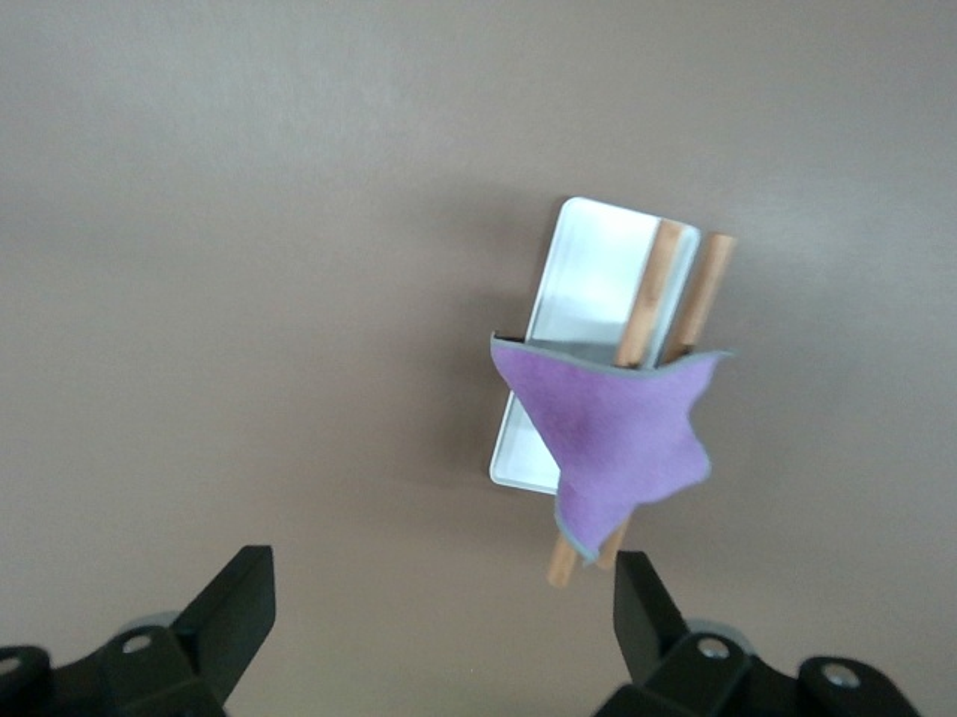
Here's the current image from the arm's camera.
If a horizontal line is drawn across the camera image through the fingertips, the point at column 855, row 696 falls below it.
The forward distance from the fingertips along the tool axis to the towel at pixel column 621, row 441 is 0.179 m.
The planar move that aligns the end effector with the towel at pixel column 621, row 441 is 0.091 m right and 0.001 m up.
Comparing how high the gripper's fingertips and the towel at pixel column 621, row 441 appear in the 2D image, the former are lower.
